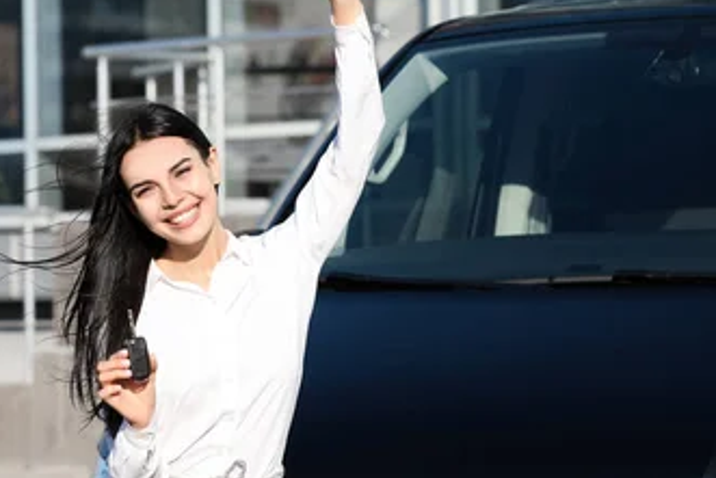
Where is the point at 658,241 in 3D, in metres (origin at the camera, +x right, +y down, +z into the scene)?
(0.60, 0.00, 7.68)

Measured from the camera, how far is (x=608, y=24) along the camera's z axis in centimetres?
868

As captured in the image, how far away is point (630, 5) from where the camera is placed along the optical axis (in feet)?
28.9

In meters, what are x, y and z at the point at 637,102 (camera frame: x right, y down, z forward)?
(0.61, -0.30, 8.40)

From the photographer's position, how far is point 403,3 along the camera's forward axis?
890 inches

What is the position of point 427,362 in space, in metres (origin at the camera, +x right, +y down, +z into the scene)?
(0.13, 0.22, 7.00)

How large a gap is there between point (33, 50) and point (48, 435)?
6.74 m

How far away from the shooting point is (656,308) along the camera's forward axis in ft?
23.3

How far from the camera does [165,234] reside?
6.11m

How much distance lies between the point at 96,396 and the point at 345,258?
1.26m

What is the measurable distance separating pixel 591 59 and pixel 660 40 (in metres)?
0.23

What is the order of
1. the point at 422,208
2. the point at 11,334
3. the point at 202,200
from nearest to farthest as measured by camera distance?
the point at 202,200 → the point at 422,208 → the point at 11,334

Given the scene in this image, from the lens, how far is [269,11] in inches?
942

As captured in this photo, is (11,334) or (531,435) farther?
(11,334)

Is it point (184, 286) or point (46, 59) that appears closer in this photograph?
point (184, 286)

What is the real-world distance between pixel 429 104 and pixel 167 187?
2.94m

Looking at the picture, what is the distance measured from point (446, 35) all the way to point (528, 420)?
258 centimetres

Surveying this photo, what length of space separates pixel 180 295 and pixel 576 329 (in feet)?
3.58

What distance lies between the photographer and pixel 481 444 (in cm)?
650

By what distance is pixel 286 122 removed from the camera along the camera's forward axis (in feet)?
73.9

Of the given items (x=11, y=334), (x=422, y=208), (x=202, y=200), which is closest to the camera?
(x=202, y=200)

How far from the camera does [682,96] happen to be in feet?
27.3

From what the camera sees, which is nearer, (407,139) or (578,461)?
(578,461)
